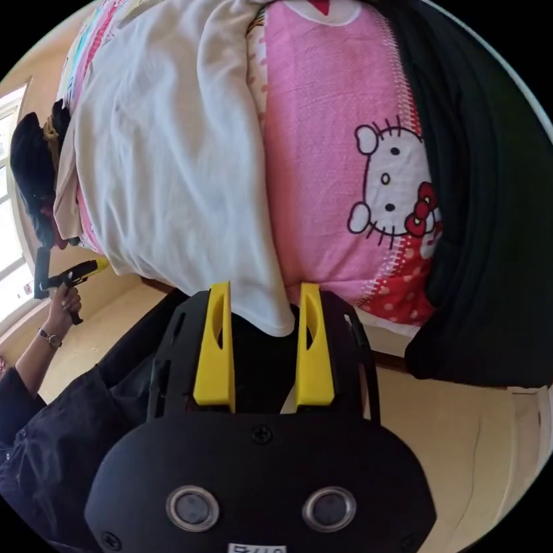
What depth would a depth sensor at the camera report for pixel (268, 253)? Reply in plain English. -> Looking through the camera, pixel (268, 253) is about 13.8cm away.
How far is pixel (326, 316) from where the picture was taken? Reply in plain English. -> The picture puts pixel (326, 316) at a depth of 9.2cm.
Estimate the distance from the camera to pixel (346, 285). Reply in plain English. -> In camera coordinates, pixel (346, 285) has a depth of 13.2cm.
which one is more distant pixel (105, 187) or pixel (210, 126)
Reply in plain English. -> Checking pixel (105, 187) against pixel (210, 126), the farther from the camera turns out to be pixel (105, 187).
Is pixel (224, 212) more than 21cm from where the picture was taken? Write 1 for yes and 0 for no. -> 0
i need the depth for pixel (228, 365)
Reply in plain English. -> From the lens, pixel (228, 365) is about 6.7cm away.
